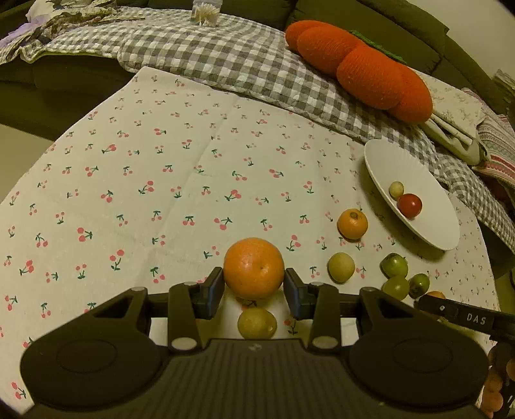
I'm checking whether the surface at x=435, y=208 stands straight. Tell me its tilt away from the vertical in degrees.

61°

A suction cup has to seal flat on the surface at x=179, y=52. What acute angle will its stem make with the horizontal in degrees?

50°

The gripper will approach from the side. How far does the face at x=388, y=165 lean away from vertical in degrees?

64°

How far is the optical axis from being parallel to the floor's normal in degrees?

40°

